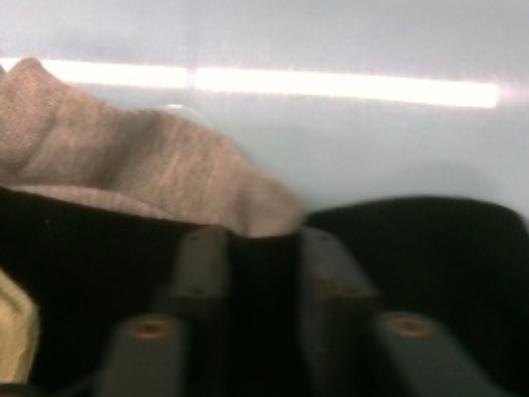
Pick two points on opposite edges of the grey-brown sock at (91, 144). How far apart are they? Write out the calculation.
Actual span ~ 2.5 cm
Edge pixels: (69, 200), (107, 105)
Span in the image = sqrt((107 - 69)**2 + (200 - 105)**2) = 102 px
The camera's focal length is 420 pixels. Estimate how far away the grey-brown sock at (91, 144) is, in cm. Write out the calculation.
Depth = focal length * actual span / span in the image = 420 * 2.5 / 102 = 10.3 cm
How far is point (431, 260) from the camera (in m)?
0.097
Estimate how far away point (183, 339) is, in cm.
6.8
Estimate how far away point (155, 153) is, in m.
0.103
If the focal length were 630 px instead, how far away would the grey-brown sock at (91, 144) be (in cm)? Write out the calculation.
Depth = focal length * actual span / span in the image = 630 * 2.5 / 102 = 15.4 cm
